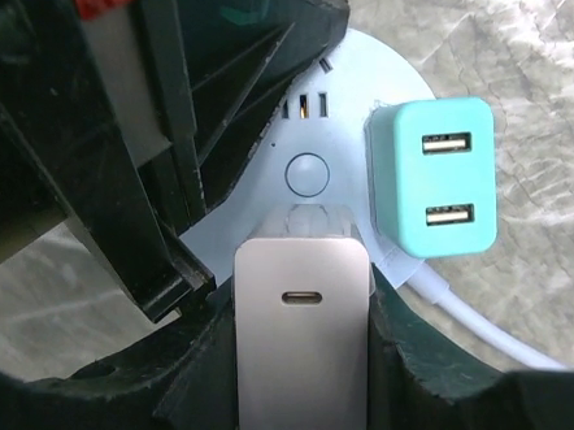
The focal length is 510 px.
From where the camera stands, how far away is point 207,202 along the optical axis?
4.70 inches

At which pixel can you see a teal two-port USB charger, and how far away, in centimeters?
(431, 176), 13.6 centimeters

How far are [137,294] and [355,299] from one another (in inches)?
1.75

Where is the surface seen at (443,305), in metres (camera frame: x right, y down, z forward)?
(0.059, 0.034, 0.190)

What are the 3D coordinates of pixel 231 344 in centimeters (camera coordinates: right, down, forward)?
(-1.2, 2.8, 11.2)

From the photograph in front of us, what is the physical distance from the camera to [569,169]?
18.1cm

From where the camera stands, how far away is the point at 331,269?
10.9 cm

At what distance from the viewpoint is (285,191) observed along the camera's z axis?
0.164 m

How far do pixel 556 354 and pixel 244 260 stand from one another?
5.84 inches

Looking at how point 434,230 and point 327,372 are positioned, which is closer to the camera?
point 327,372

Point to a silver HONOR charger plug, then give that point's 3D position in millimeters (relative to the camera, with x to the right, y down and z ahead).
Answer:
(301, 354), at (3, 30, 110)

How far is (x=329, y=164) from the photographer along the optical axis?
164 mm

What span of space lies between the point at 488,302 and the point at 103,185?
15.8 centimetres

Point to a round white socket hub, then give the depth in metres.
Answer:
(316, 172), 0.164 metres

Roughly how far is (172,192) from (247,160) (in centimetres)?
2.9

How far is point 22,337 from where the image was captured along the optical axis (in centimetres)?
19.3

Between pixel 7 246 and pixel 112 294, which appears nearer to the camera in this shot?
pixel 7 246

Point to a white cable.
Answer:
[470, 321]

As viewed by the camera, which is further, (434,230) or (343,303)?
(434,230)

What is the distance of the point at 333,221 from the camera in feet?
0.424

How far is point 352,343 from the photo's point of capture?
11.0 centimetres
